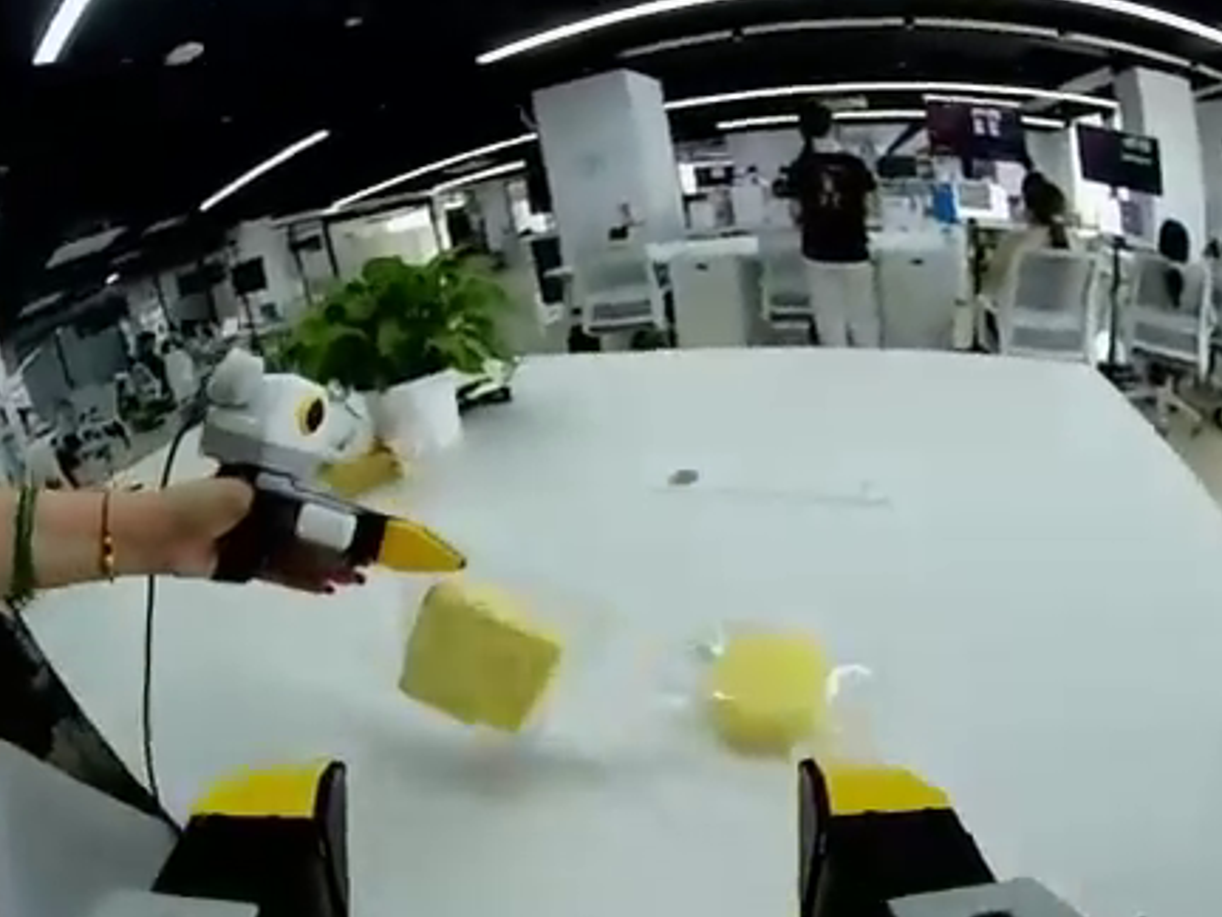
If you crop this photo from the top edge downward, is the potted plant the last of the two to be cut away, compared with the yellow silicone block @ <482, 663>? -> no
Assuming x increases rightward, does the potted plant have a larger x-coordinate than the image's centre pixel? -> no
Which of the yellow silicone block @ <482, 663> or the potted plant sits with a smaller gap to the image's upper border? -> the potted plant
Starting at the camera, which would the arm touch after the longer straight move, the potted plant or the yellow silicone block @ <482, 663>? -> the potted plant
